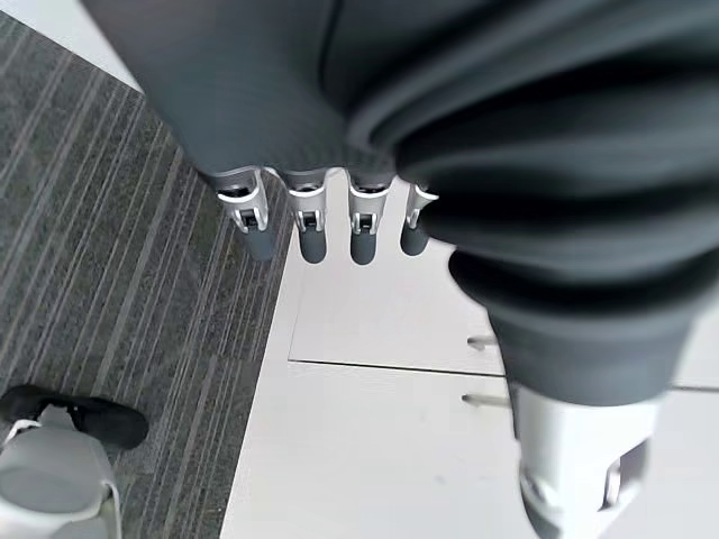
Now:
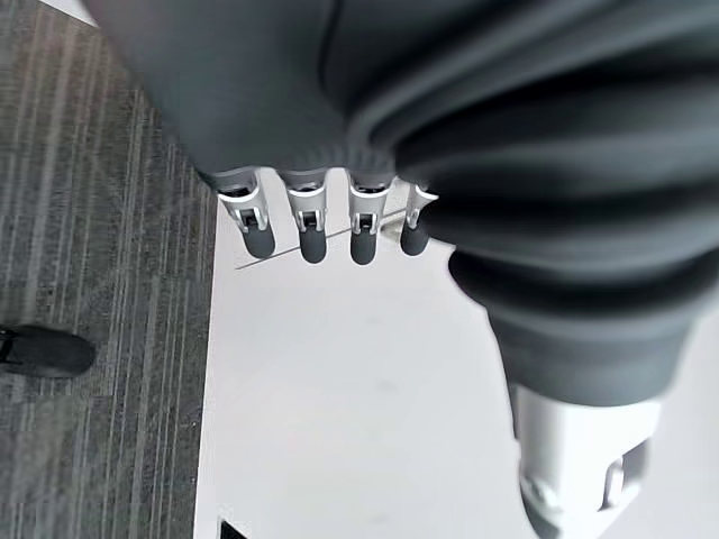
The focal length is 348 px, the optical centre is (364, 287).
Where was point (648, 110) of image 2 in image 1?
on the gripper
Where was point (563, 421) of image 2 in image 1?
on the gripper
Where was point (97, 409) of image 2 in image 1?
[137, 486]
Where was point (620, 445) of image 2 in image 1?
on the gripper
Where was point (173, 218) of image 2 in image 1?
[239, 301]
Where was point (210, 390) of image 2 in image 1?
[240, 472]
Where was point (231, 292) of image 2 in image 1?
[281, 379]
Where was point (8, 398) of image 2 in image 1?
hidden
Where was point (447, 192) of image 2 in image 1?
on the gripper
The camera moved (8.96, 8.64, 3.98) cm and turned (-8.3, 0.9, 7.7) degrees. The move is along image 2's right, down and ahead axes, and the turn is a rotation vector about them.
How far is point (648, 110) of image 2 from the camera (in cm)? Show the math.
In image 1: it moves with the camera, so can't triangulate
Estimated depth ≈ 4.0 cm
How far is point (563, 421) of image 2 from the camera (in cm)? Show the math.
In image 1: it moves with the camera, so can't triangulate
Estimated depth ≈ 7.0 cm
